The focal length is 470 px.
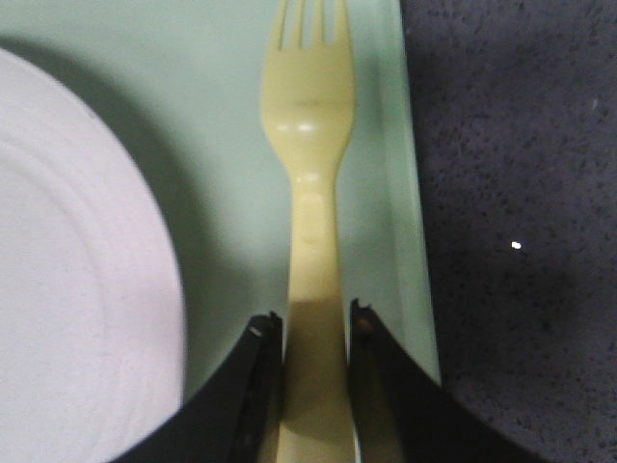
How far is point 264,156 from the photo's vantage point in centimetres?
18.7

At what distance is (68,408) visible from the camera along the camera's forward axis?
180 mm

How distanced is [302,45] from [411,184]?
69 mm

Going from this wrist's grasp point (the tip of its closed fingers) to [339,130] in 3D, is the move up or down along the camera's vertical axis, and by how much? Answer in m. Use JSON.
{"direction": "up", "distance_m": 0.055}

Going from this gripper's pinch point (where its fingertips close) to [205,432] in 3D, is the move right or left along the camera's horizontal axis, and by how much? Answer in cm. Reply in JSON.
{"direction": "left", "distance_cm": 1.7}

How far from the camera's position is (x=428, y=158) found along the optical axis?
0.613ft

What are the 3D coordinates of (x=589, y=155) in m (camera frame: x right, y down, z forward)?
(0.110, -0.025, 0.185)

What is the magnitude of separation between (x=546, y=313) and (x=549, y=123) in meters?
0.073

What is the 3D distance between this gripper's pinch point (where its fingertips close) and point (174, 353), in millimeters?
64

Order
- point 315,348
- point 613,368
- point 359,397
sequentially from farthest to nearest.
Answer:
point 613,368
point 315,348
point 359,397

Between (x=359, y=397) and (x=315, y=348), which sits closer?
(x=359, y=397)

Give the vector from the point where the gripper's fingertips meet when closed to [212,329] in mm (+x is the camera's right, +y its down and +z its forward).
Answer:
(-39, 10, 66)

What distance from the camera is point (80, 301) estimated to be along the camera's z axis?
0.604 ft

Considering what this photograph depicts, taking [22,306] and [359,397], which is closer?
[359,397]

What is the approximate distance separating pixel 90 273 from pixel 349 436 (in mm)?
127

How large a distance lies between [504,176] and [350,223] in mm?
63

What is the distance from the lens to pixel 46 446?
179mm

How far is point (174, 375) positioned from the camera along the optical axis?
0.156 m

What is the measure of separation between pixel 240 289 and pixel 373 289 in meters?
0.051

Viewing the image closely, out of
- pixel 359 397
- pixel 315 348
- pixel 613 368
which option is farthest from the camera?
pixel 613 368

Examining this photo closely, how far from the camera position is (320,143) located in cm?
12.2

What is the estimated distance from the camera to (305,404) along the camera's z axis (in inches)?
4.06

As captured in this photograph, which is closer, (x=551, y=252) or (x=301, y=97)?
(x=301, y=97)

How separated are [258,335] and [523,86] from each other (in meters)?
0.152

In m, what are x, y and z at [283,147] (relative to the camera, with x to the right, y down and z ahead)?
(-0.006, -0.019, 0.126)

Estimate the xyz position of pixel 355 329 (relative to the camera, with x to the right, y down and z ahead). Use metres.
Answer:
(0.011, 0.023, 0.102)

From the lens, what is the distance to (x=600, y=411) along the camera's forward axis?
176mm
